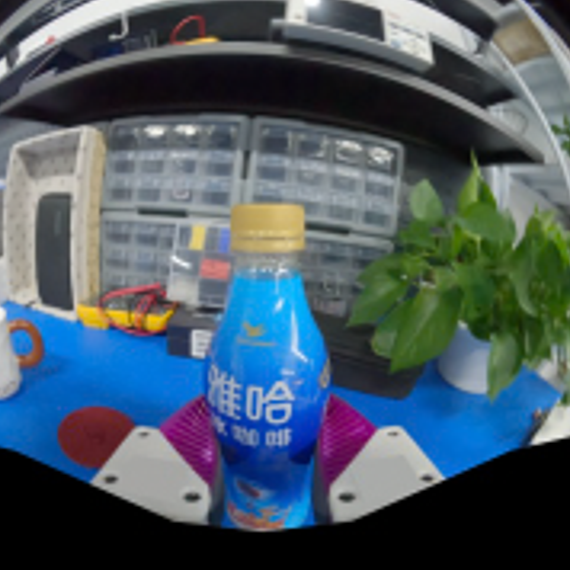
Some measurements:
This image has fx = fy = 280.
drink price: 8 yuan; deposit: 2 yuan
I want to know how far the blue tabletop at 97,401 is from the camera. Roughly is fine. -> Approx. 24 cm.
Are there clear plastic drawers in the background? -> Yes, there are.
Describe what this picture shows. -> A gripper with purple ridged fingers is around a blue bottle with a gold cap, with a leafy plant, a blue work surface and clear storage drawers behind it.
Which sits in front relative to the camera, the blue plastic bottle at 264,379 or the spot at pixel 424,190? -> The blue plastic bottle at 264,379.
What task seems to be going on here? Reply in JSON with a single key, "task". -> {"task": "gripping a bottle"}
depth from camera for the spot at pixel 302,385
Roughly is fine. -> Approx. 9 cm.
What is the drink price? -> The drink price is 8 yuan.
